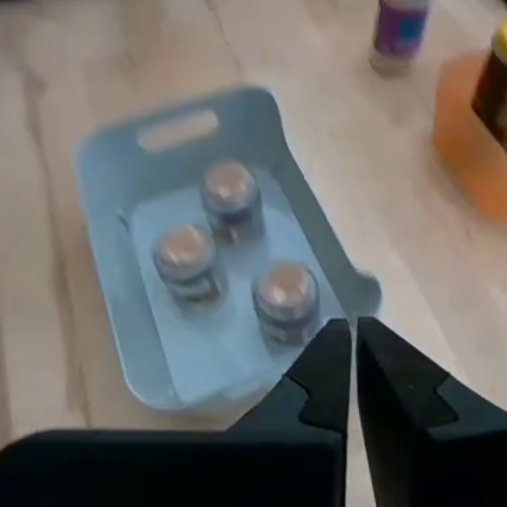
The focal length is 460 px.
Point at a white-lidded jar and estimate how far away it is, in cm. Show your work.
Position in the image: (286, 290)
Endpoints: (254, 302), (318, 302)
Size in the image = 318 − 254 = 64 px
True size ≈ 3.7 cm
Depth = focal length × true size ÷ size in the image = 460 × 3.7 ÷ 64 = 26.6 cm
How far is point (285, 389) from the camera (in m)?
0.07
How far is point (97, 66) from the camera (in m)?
0.44
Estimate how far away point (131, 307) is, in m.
0.27
